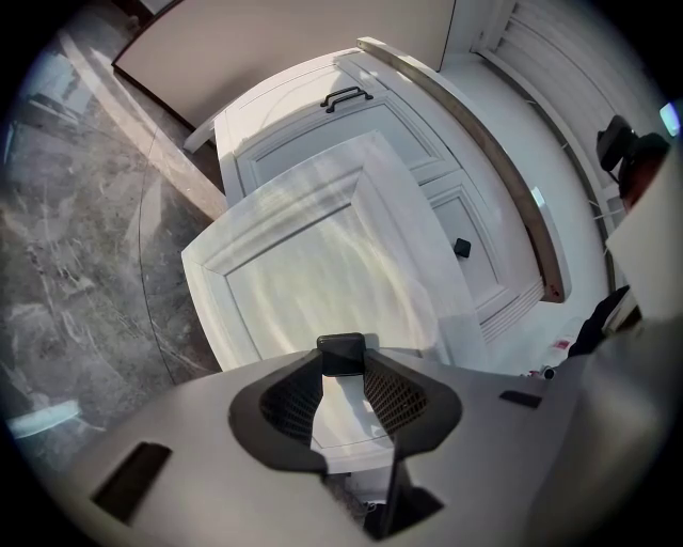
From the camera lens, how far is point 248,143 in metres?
0.327

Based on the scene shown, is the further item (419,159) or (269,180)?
(269,180)

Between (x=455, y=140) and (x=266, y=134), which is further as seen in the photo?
(x=266, y=134)

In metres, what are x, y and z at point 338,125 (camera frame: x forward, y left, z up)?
(0.299, 0.008, 0.345)

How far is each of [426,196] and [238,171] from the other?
17.49 inches

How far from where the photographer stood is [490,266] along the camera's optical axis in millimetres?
257

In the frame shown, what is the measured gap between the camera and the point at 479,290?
0.853 ft

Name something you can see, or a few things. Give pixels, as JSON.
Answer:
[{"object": "black knob", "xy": [342, 354]}]

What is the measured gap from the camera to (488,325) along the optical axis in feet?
0.836

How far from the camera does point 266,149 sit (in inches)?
12.60

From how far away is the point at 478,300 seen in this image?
10.22 inches

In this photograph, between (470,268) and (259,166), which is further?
(259,166)

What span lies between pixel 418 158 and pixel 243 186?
40.1 centimetres

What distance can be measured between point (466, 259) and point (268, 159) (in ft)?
1.599

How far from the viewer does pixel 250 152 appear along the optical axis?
1.068 ft

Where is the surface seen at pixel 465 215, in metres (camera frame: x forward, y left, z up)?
(0.264, -0.247, 0.114)

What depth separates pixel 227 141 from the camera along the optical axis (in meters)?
0.338

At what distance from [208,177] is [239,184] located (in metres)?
0.374
